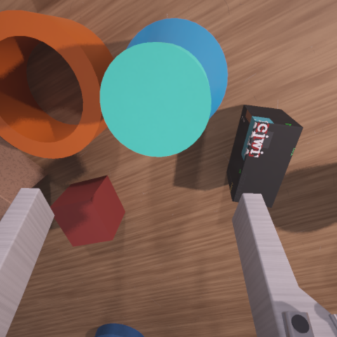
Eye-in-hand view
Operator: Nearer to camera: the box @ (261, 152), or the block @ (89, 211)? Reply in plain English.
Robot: Closer: the box
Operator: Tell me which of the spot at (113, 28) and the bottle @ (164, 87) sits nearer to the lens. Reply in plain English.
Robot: The bottle @ (164, 87) is in front.
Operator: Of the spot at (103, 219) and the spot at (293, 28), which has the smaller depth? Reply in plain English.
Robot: Going with the spot at (293, 28).
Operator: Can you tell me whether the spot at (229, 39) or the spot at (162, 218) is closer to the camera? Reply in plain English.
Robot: The nearer one is the spot at (229, 39).
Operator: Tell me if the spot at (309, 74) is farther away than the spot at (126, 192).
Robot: No.
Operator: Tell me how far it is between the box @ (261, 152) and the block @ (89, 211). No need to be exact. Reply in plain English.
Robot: Close to 16 centimetres.
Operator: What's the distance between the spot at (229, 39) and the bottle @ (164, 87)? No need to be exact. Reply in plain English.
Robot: That's roughly 15 centimetres.
